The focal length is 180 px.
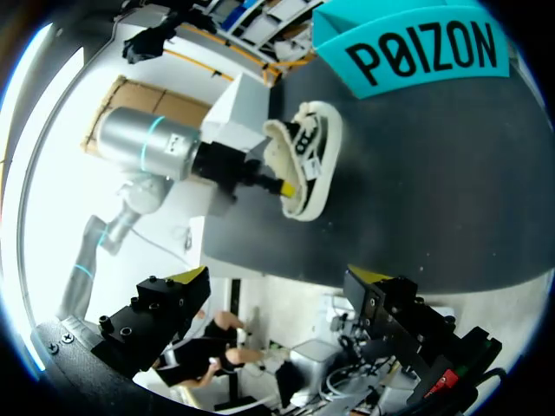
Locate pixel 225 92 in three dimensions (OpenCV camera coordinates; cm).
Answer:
(-23.2, -49.0, 66.6)

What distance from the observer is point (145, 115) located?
0.216 m

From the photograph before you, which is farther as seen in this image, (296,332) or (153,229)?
(153,229)

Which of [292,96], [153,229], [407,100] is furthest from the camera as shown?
[153,229]

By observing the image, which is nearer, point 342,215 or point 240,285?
point 342,215

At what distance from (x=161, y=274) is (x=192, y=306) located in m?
1.635

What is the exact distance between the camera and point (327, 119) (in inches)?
12.79

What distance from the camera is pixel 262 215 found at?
1.584 feet

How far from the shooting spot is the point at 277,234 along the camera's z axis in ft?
1.381

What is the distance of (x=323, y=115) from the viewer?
1.072 ft

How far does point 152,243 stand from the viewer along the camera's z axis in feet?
4.053

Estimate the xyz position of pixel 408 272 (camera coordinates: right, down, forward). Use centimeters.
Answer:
(18.3, 9.5, 19.8)

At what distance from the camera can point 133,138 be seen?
0.205 metres

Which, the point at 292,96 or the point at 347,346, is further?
the point at 347,346

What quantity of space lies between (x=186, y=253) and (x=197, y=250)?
0.931 ft

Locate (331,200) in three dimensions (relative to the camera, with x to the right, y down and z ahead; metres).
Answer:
(0.098, -0.008, 0.332)

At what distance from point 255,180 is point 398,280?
0.890ft

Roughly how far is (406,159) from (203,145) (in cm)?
32.5

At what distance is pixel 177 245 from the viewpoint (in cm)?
141.3

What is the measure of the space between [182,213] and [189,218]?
8.0 cm

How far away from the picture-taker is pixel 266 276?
1533 millimetres

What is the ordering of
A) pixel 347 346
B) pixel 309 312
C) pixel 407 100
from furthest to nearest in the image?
pixel 309 312
pixel 347 346
pixel 407 100

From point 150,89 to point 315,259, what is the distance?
197.9 cm
